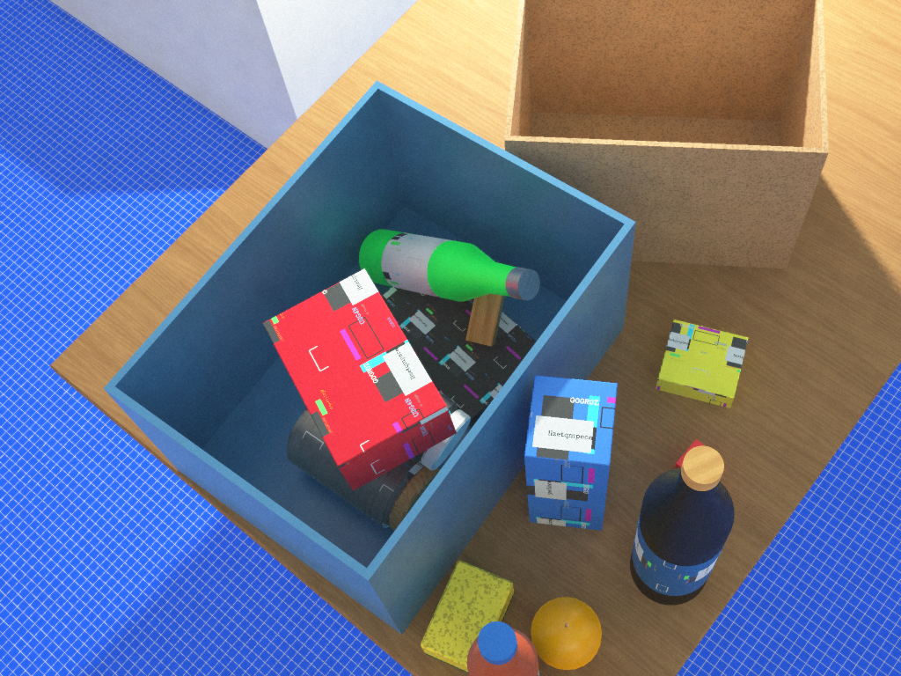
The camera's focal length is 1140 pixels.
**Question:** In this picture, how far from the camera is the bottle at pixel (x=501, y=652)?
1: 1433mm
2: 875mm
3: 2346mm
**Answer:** 2

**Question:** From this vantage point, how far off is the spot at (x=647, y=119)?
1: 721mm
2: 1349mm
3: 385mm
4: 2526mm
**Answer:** 2

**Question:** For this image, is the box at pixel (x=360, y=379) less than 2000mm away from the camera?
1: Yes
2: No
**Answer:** 1

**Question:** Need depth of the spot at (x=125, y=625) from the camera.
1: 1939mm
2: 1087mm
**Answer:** 1

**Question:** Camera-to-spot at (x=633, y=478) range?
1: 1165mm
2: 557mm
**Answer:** 1

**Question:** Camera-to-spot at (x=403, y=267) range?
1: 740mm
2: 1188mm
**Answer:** 2

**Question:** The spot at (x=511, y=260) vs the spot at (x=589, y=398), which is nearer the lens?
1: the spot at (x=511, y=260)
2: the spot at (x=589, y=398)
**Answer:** 2

